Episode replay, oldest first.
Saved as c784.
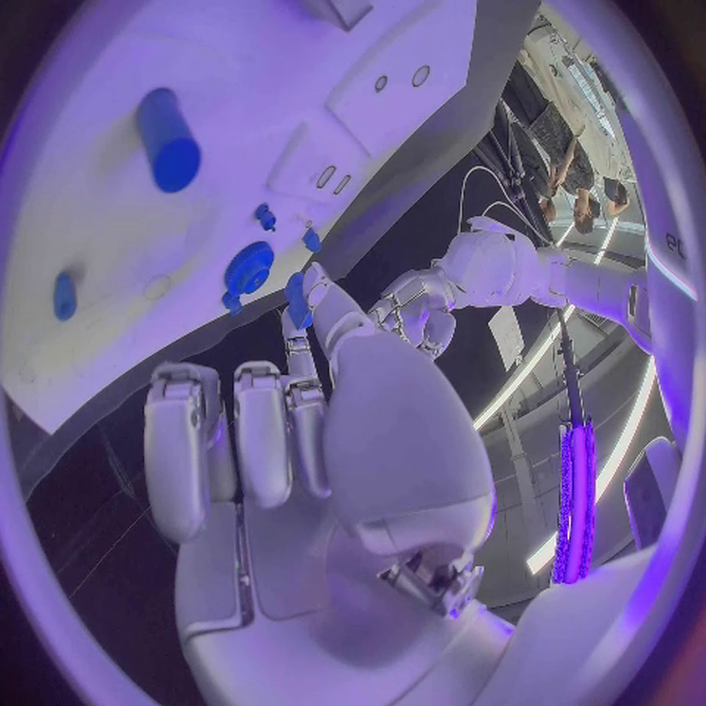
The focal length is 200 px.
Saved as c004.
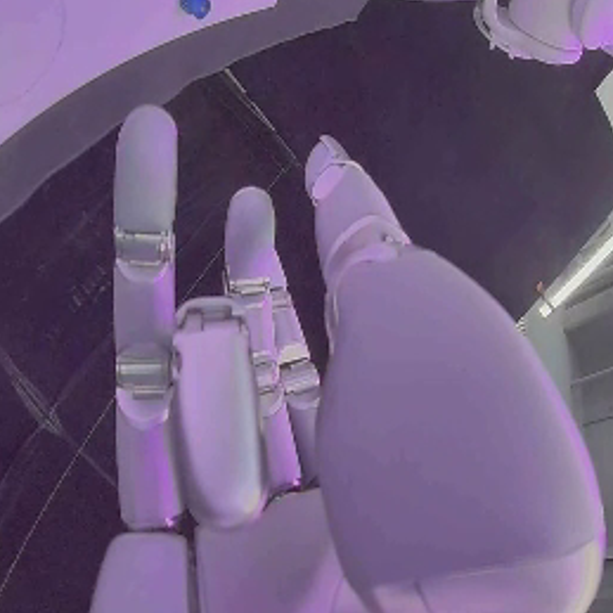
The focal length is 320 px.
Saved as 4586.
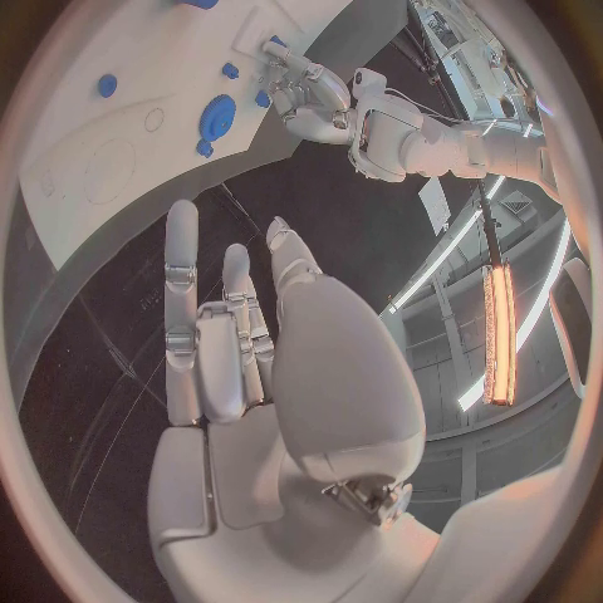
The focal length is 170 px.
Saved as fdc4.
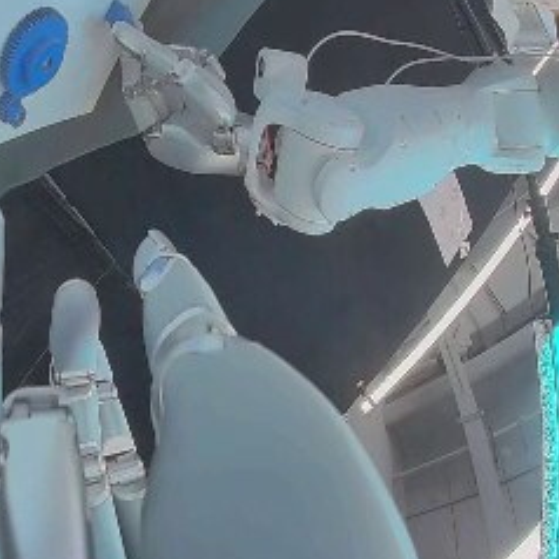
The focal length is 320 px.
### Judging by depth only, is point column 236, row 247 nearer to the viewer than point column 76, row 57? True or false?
false

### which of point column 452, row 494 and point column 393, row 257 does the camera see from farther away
It's point column 452, row 494.

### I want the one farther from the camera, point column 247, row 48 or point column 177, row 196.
My answer is point column 177, row 196.

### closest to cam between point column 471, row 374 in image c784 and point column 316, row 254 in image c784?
The nearer one is point column 316, row 254 in image c784.

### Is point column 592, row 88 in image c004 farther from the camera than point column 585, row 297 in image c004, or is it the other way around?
Point column 585, row 297 in image c004 is further away.

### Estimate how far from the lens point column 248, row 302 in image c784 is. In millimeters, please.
I'd estimate 280 mm.

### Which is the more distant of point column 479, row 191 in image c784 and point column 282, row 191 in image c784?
I'd go with point column 479, row 191 in image c784.

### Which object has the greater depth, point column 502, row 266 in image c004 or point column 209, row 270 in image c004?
point column 502, row 266 in image c004

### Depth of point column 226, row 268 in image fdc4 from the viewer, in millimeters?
I'd say 1072 mm.

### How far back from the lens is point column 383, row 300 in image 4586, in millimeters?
1166 mm or so.

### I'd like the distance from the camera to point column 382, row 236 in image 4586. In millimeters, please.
Its depth is about 1007 mm.

